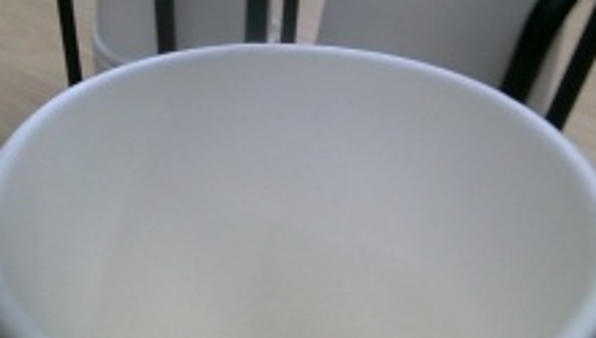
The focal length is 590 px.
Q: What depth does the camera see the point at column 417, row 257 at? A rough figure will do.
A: 94 millimeters
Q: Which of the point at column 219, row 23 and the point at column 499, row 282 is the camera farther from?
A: the point at column 219, row 23
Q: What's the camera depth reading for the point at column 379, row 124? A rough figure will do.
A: 91 millimeters
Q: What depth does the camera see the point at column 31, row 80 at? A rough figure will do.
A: 308 millimeters
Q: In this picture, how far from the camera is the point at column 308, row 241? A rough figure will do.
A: 101 millimeters
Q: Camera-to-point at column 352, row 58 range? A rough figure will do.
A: 90 millimeters
